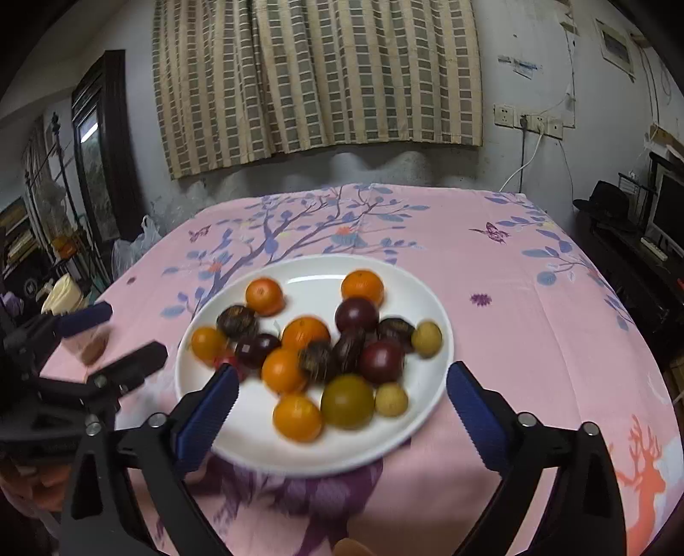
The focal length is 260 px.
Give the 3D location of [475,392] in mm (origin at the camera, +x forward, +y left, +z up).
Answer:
(84, -49, -37)

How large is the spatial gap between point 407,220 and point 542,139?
2.971 ft

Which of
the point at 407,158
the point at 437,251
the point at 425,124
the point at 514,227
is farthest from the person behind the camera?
the point at 407,158

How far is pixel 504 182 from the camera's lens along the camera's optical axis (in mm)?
881

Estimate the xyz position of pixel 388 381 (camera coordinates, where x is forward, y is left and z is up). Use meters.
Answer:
(0.186, -0.033, -0.067)

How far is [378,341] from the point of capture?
19.8cm

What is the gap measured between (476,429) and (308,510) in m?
0.134

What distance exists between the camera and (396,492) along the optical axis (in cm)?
13.8

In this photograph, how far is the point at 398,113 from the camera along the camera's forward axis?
806 mm

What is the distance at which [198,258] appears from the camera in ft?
1.453

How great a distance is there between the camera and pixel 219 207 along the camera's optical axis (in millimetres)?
660

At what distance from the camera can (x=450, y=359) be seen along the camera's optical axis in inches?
7.25

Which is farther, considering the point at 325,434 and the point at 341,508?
the point at 325,434

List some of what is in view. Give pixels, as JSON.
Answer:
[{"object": "plate", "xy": [411, 432]}]

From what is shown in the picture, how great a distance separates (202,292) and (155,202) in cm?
143.4

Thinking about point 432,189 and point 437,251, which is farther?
point 432,189

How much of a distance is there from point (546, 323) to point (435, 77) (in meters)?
0.846

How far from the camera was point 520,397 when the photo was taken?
17.1cm
